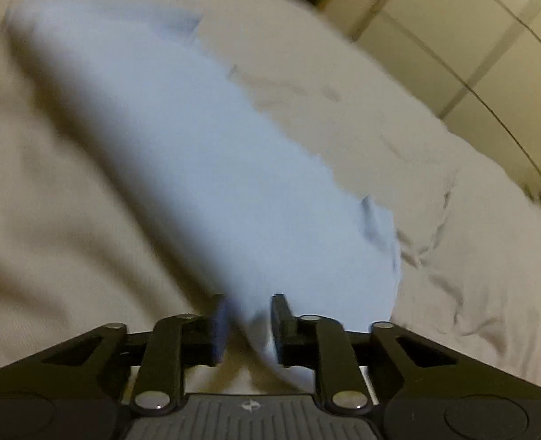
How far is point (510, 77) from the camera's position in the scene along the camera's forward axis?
4.870ft

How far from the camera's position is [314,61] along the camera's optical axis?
0.633 m

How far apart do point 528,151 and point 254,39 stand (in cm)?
198.1

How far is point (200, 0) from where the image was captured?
54.5 cm

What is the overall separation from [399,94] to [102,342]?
1.044 meters

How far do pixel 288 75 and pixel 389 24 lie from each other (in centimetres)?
176.2

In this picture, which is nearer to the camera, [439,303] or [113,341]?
[113,341]

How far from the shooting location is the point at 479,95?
1643mm

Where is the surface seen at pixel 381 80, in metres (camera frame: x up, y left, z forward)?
(0.416, -0.336, 0.891)

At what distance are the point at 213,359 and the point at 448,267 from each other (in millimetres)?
389

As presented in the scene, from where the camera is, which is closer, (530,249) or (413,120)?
(530,249)

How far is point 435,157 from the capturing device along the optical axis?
0.680 metres

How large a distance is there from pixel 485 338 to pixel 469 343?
44 millimetres

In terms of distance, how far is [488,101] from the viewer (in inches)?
64.02

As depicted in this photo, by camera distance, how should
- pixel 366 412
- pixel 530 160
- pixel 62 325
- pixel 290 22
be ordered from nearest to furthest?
pixel 366 412
pixel 62 325
pixel 290 22
pixel 530 160

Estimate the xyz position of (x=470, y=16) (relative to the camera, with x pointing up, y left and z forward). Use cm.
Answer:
(123.5, -124.1, 145.2)

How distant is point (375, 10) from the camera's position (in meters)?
1.739

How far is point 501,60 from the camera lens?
58.03 inches

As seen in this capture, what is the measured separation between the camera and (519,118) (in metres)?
1.553

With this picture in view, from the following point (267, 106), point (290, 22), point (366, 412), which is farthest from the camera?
point (290, 22)

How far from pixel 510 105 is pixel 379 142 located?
5.771ft

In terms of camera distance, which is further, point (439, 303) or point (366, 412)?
point (439, 303)

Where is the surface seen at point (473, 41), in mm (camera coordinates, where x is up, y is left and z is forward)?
(1084, -1254, 1523)
